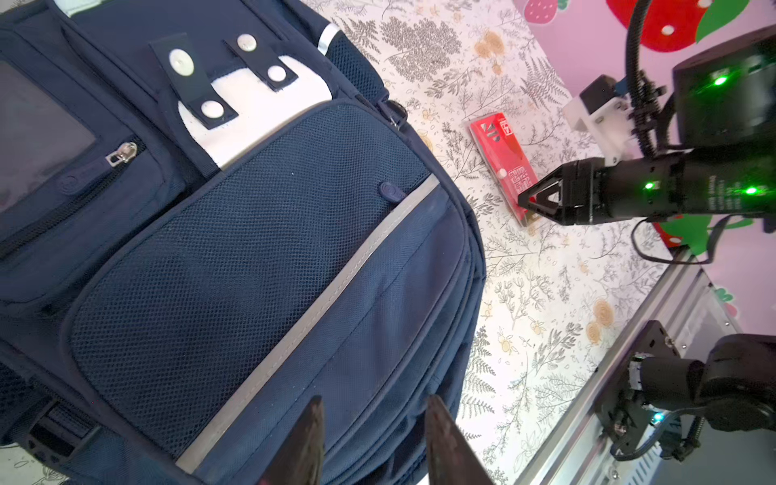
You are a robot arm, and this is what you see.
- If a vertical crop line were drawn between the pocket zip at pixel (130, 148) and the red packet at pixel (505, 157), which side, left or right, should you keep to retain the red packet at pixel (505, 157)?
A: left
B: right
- B
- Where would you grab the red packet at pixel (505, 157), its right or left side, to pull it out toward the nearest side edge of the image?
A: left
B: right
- B
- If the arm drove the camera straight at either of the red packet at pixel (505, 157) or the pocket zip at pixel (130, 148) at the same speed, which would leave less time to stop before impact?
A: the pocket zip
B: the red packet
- A
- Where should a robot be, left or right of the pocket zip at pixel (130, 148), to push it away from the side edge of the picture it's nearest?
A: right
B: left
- B
